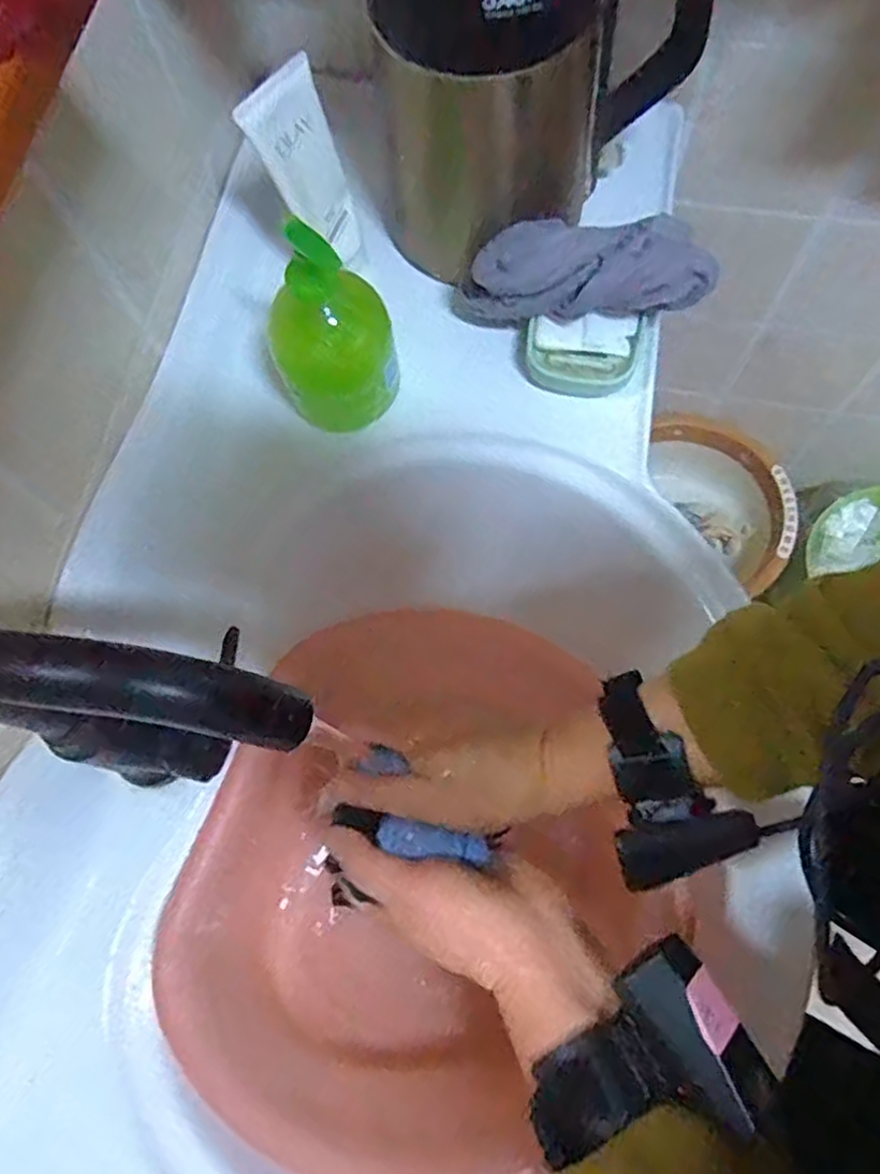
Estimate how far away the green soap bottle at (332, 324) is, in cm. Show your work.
Opposite edges: (294, 216), (333, 433)
Physical size ~ 14.7 cm
Size in the image = sqrt((333 - 294)**2 + (433 - 216)**2) = 220 px
Focal length ~ 710 px
Distance from the camera = focal length * physical size / size in the image = 710 * 14.7 / 220 = 47.4 cm
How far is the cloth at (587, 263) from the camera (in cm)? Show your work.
Opposite edges: (459, 287), (718, 272)
Physical size ~ 18.3 cm
Size in the image = sqrt((718 - 459)**2 + (287 - 272)**2) = 259 px
Distance from the camera = focal length * physical size / size in the image = 710 * 18.3 / 259 = 50.2 cm
